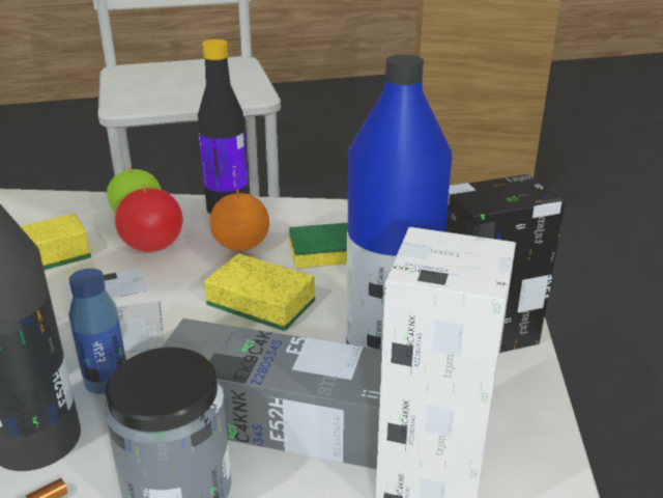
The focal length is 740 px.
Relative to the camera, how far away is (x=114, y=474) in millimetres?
628

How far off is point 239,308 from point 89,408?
19.2cm

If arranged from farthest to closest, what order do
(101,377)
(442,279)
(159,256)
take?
(159,256)
(101,377)
(442,279)

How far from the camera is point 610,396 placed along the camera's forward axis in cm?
159.3

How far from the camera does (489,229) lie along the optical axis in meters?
0.680

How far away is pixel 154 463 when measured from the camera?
53.4 centimetres

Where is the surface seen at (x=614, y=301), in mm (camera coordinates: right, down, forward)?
(724, 134, 1899)

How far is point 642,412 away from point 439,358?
1223 millimetres

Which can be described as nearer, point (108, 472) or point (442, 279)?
point (442, 279)

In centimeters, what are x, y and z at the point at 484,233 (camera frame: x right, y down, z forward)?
(14.0, -1.4, 68.1)

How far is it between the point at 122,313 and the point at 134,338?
0.165 feet

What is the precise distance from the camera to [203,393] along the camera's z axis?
1.767 ft

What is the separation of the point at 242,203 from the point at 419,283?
0.461 meters

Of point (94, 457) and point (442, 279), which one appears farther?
point (94, 457)

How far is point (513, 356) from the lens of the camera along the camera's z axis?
0.762m

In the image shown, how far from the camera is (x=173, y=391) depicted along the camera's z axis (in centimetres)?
54.0

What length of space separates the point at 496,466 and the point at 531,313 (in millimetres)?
178

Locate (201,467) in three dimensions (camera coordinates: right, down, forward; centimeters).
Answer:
(-9.7, 16.2, 55.3)

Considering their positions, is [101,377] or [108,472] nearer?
[108,472]

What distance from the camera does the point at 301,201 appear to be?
1059 millimetres

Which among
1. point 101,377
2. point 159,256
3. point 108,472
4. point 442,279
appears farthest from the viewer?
point 159,256

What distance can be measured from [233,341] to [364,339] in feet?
0.396

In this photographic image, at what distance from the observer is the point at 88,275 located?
0.672m
